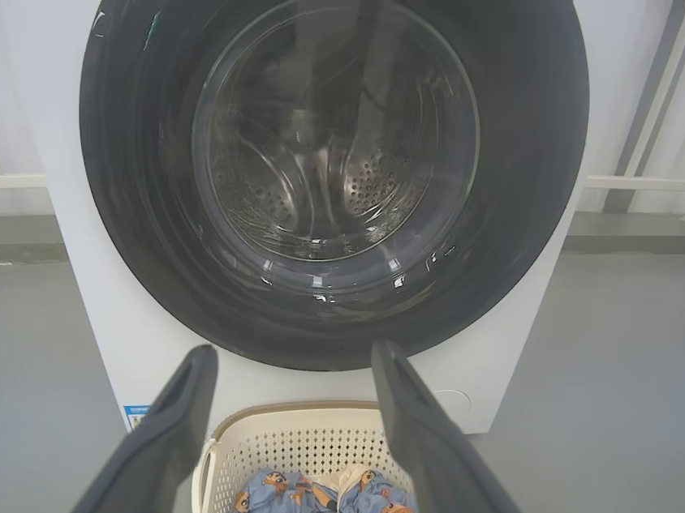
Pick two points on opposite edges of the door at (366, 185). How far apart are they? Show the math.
True size ≈ 47.3 cm
Edges: (89, 185), (572, 185)
Size in pixels = 572 - 89 = 483 px
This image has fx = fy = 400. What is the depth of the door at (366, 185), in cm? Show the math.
Distance = focal length × true size / size in pixels = 400 × 47.3 / 483 = 39.2 cm
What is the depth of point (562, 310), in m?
1.043
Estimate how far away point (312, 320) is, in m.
0.485
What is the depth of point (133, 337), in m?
0.504
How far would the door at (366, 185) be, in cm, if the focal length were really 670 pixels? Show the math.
Distance = focal length × true size / size in pixels = 670 × 47.3 / 483 = 65.6 cm
